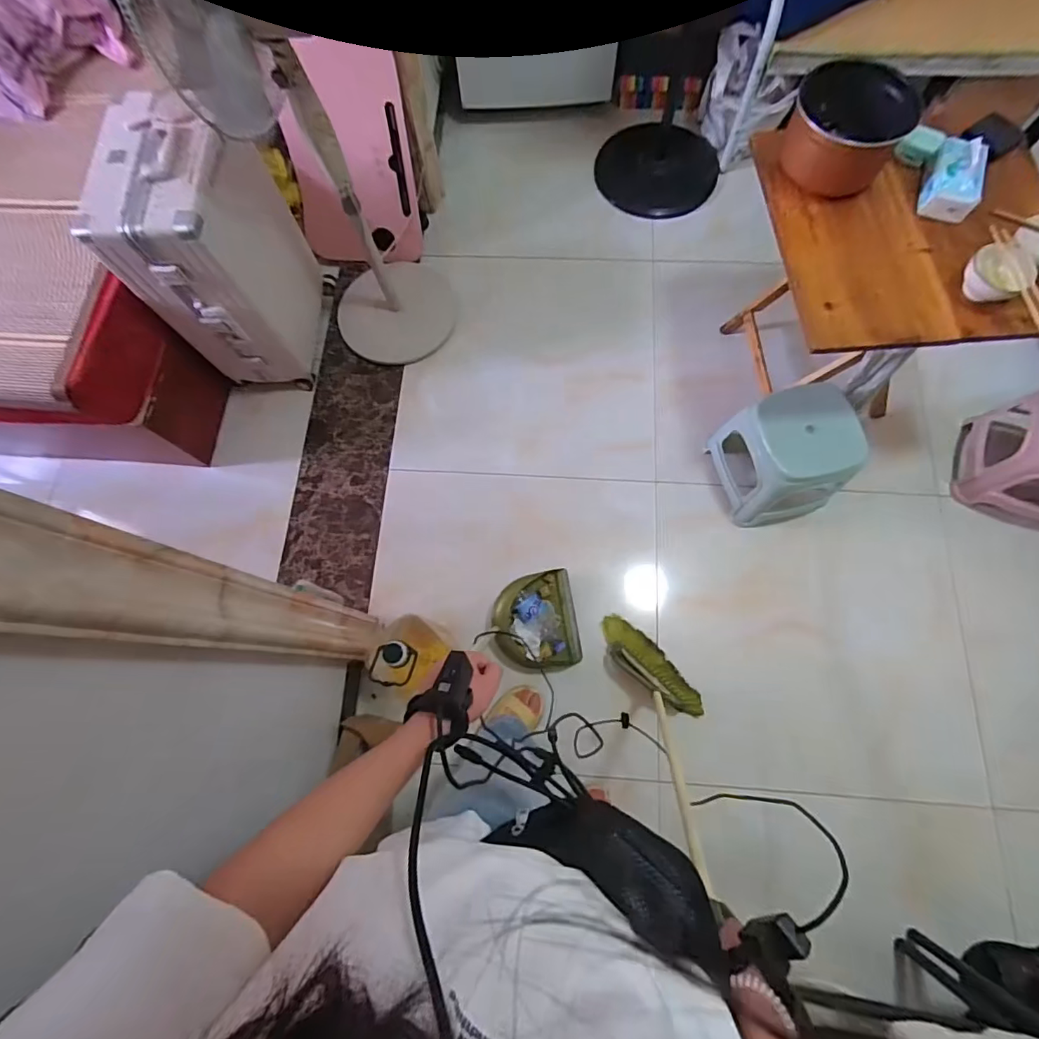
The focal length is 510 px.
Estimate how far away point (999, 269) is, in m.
0.983
